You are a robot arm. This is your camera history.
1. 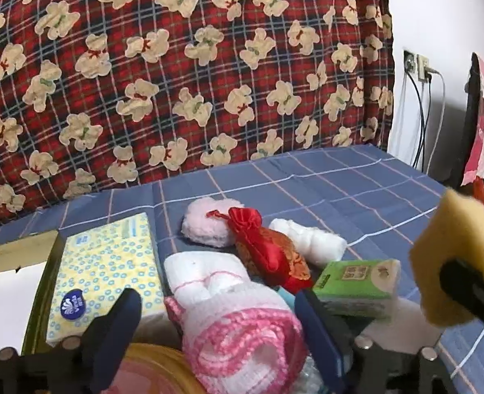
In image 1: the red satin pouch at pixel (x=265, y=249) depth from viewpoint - 17.3cm
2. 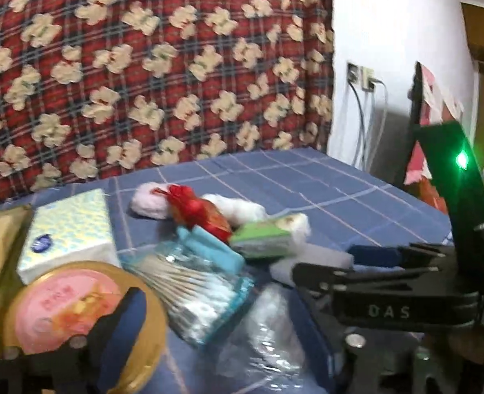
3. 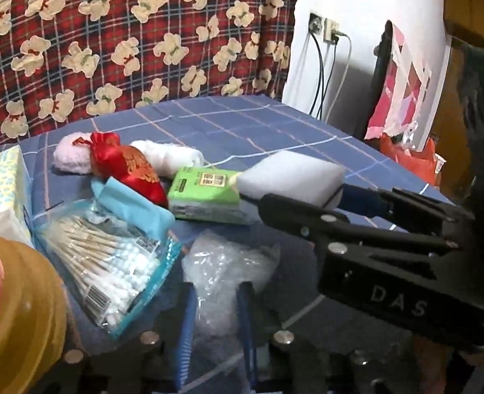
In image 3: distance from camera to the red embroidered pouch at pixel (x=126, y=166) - 17.0cm
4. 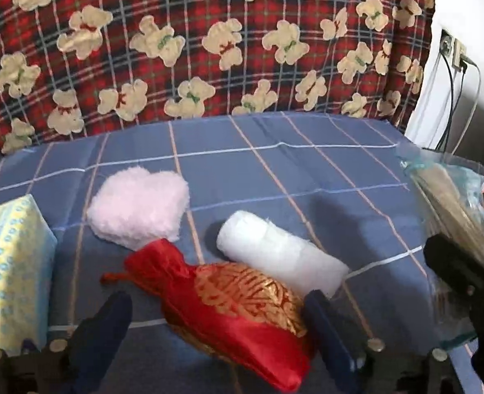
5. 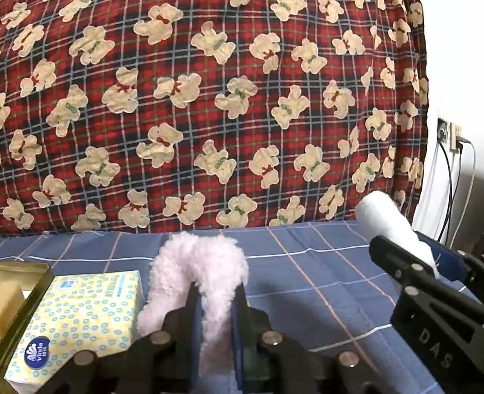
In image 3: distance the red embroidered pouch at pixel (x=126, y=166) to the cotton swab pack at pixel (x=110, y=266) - 7.9cm
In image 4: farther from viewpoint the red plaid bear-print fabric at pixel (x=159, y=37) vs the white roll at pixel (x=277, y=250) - the red plaid bear-print fabric
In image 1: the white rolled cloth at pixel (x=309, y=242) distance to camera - 23.1cm
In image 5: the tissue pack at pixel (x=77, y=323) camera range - 13.1cm
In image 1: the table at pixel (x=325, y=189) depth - 38.8cm
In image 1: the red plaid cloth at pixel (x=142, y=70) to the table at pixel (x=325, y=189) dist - 35.3cm
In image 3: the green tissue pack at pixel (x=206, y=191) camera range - 19.1cm
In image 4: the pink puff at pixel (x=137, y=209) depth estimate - 15.6cm
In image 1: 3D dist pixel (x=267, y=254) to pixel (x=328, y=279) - 6.1cm
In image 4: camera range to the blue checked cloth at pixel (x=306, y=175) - 25.8cm
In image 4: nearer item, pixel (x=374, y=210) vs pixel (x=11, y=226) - pixel (x=11, y=226)
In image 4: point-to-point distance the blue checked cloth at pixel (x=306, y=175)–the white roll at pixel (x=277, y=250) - 14.0cm
